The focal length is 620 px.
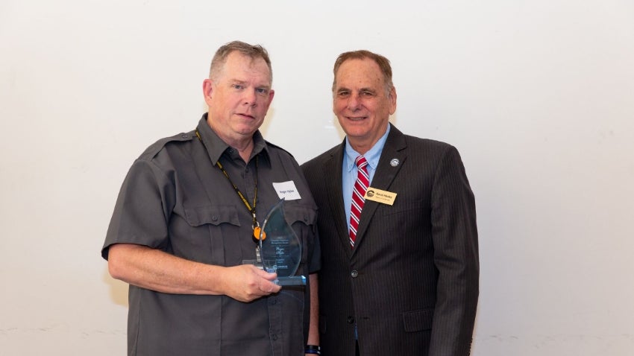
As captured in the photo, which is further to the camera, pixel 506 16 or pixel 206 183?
pixel 506 16

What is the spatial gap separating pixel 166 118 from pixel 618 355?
2.60 meters

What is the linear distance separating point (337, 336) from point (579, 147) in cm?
156

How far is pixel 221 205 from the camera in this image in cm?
223

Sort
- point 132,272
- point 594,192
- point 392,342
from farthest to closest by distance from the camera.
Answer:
point 594,192, point 392,342, point 132,272

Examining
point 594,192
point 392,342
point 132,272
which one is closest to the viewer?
point 132,272

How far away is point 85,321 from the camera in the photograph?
3.27 meters

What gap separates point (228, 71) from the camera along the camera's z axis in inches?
92.0

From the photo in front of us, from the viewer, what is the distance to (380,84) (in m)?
2.71

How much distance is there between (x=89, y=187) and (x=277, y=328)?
1569 mm

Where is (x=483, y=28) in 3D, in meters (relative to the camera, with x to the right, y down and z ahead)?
(0.85, -0.76, 3.13)

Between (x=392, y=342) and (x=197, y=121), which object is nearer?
(x=392, y=342)

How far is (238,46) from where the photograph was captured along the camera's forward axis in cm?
236

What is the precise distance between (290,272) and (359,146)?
796mm

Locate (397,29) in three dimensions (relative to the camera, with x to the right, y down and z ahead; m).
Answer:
(0.42, -0.77, 3.20)

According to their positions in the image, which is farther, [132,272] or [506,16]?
[506,16]

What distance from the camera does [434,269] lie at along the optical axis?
2541 mm

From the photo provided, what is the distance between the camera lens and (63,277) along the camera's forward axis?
3258 millimetres

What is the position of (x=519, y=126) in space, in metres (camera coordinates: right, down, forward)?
(1.02, -0.26, 3.11)

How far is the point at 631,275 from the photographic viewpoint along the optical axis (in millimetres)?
3014

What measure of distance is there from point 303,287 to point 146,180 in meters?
0.71

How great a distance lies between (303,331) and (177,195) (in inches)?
29.5

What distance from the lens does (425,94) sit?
3199 mm
